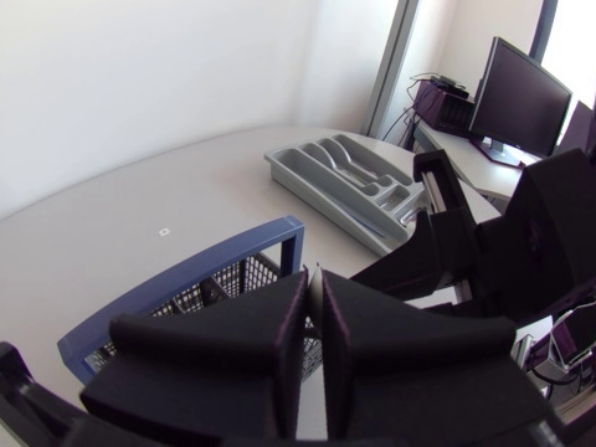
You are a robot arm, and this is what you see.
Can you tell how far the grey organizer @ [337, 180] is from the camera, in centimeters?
59.7 centimeters
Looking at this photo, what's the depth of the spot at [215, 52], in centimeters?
59.5 centimeters
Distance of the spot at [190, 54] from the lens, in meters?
0.550 meters
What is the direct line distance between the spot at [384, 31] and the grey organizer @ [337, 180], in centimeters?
91.4 centimeters
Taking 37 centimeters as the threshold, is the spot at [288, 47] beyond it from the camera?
yes
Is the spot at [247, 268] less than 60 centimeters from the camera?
yes
